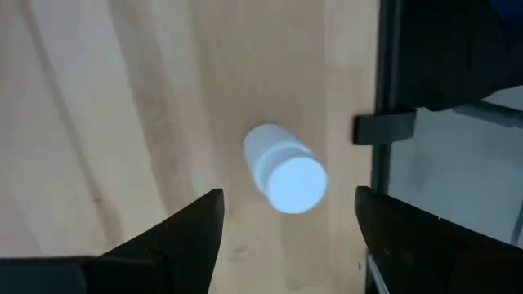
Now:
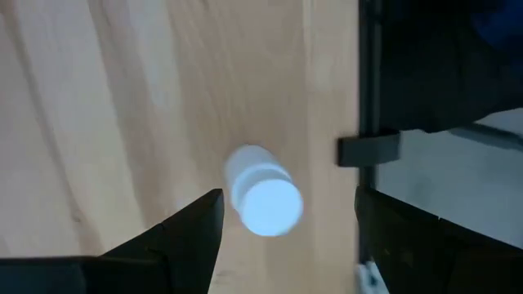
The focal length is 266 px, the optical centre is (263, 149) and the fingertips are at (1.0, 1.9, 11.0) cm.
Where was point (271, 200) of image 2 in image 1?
[297, 178]
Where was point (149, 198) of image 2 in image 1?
[168, 177]
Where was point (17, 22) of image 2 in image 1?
out of view
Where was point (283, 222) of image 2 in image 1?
[309, 200]
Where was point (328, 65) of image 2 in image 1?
[347, 41]
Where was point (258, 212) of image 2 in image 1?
[284, 191]
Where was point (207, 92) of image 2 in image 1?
[223, 69]
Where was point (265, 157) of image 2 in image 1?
[285, 135]
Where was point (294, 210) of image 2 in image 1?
[319, 188]
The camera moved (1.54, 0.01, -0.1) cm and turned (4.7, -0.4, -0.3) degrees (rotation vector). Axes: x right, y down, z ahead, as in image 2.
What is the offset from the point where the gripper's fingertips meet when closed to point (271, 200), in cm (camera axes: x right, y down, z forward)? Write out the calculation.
Same point in image 1: (297, 178)
Lens distortion: small
Without the rotation = (297, 178) rotated by (-4.7, 0.4, 0.3) degrees = (299, 201)
Shift in x = 299 - 271 = 28 px
Pixels from centre = 299 - 263 = 36 px
Depth = (focal length × move right - pixels from centre × move ahead) / shift = (266 × 1.54 - 36 × (-0.1)) / 28 = (409.64 - (-3.6)) / 28 = 413.24 / 28 = 14.8 cm
Right of the camera = (x - centre x) × depth / focal length = (271 - 263) × 14.8 / 266 = 0.4 cm
Down from the camera = (y - centre y) × depth / focal length = (200 - 149) × 14.8 / 266 = 2.8 cm
From the fingertips = (right, down, depth) - fingertips = (0.4, 2.8, 14.8) - (1.0, 1.9, 11.0) = (-0.6, 0.9, 3.8) cm
If I closed now, would that point be between the fingertips? no
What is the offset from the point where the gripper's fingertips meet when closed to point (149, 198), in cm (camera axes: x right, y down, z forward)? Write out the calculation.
Same point in image 1: (168, 177)
Lens distortion: small
Without the rotation = (168, 177) rotated by (-4.7, 0.4, 0.3) degrees = (169, 199)
Shift in x = 169 - 149 = 20 px
Pixels from centre = 169 - 263 = -94 px
Depth = (focal length × move right - pixels from centre × move ahead) / shift = (266 × 1.54 - (-94) × (-0.1)) / 20 = (409.64 - 9.4) / 20 = 400.24 / 20 = 20.0 cm
Right of the camera = (x - centre x) × depth / focal length = (149 - 263) × 20.0 / 266 = -8.6 cm
Down from the camera = (y - centre y) × depth / focal length = (198 - 149) × 20.0 / 266 = 3.7 cm
From the fingertips = (right, down, depth) - fingertips = (-8.6, 3.7, 20.0) - (1.0, 1.9, 11.0) = (-9.6, 1.8, 9.0) cm
If I closed now, would that point be between the fingertips? no
